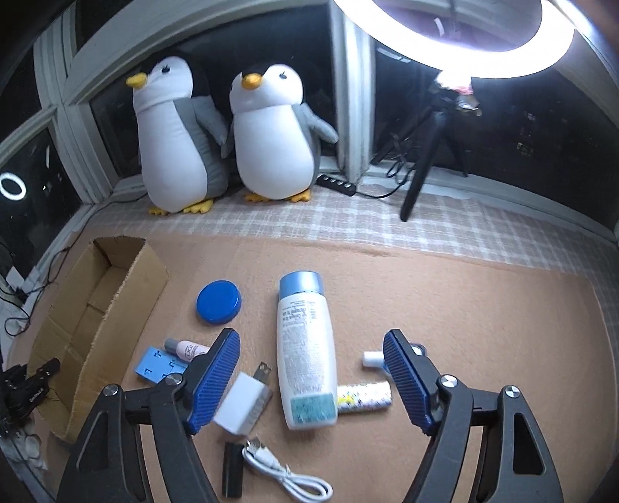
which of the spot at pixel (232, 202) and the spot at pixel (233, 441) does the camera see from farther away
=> the spot at pixel (232, 202)
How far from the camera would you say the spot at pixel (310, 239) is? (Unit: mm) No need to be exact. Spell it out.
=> three hundred three millimetres
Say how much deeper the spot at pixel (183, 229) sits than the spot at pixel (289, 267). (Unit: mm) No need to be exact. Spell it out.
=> seventy-three millimetres
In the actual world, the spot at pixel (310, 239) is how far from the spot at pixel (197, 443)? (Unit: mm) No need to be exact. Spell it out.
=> two hundred sixty-five millimetres
